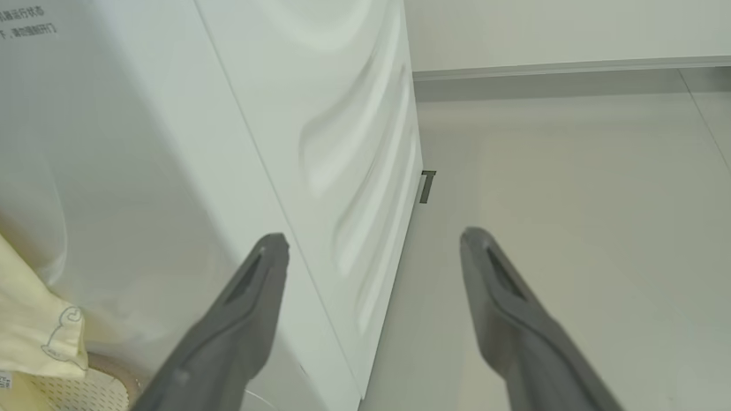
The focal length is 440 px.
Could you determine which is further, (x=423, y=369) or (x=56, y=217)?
(x=423, y=369)

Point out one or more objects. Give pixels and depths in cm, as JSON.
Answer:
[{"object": "washer", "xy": [209, 91], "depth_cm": 20.8}]

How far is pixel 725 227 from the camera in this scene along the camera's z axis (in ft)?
1.762

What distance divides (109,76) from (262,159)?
10.0 cm

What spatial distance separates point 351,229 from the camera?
405mm

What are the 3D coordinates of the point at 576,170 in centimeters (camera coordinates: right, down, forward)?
(32.9, -5.4, 65.9)

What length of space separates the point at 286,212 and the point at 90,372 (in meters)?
0.295

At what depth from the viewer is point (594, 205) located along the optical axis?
1.977 feet

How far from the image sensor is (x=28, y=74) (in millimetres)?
175

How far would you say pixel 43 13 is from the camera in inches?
6.02

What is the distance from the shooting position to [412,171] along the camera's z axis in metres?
0.621

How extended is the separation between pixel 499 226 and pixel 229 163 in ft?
1.525

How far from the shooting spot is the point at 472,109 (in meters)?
0.823

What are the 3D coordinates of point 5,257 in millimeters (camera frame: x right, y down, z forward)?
(-247, 36, 296)

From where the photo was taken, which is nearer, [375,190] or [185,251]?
[185,251]

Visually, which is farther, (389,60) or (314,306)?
(389,60)

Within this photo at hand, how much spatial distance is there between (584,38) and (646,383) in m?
0.515

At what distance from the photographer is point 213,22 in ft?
0.671
